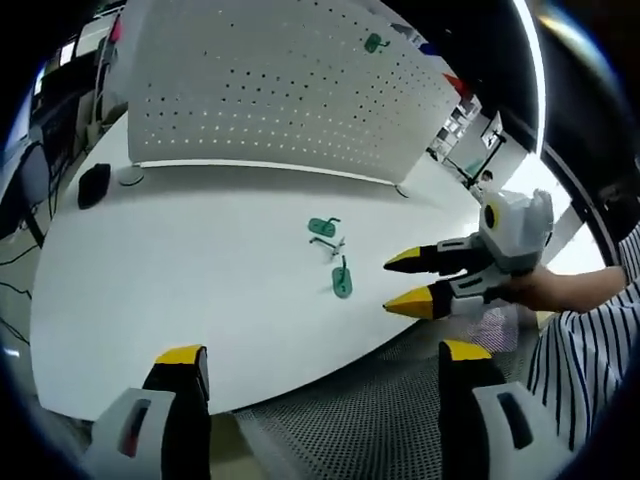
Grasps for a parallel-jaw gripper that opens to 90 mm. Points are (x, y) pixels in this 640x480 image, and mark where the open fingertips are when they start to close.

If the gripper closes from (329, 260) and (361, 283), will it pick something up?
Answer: Yes

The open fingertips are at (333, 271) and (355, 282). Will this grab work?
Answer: Yes

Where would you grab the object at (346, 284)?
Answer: [[334, 271], [353, 279]]

